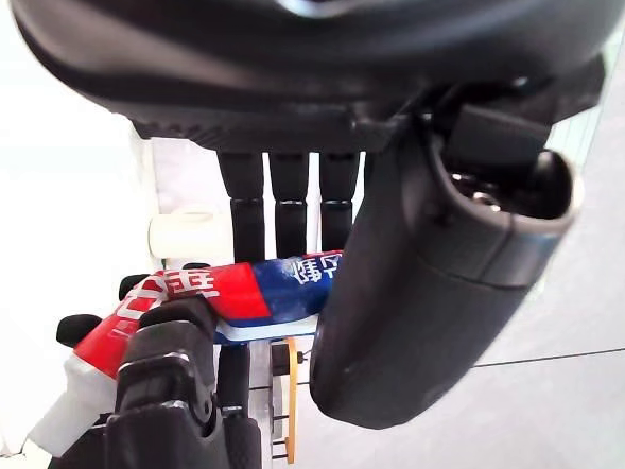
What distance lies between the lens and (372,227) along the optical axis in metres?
0.061

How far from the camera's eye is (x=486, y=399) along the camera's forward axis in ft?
2.782

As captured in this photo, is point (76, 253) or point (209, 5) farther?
point (76, 253)

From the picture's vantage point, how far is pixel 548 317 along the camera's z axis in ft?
2.664

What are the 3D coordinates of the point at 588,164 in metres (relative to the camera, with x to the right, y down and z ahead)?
(0.617, -0.155, 0.719)

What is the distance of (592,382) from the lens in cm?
88.7

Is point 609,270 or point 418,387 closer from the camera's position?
point 418,387

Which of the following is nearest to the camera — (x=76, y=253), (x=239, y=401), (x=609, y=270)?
(x=239, y=401)

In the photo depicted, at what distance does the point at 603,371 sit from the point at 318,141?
122.2 cm

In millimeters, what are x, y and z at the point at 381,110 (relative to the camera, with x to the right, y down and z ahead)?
(12, -22, 57)

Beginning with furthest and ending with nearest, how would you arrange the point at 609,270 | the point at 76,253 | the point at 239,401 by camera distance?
1. the point at 609,270
2. the point at 76,253
3. the point at 239,401

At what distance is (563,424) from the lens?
36.13 inches

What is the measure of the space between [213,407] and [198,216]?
54.6 cm

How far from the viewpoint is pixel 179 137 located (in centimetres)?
7.6

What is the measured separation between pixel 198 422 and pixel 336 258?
0.242ft

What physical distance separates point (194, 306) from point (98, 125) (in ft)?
1.518

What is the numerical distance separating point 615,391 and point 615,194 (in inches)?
23.61

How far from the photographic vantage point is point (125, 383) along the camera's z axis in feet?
0.244

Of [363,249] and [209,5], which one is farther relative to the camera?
[363,249]

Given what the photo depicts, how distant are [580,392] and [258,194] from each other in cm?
118.0

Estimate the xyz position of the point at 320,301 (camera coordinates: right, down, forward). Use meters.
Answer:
(0.003, 0.025, 0.120)

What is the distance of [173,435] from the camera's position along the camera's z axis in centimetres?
6.7

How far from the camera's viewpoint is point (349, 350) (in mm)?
75
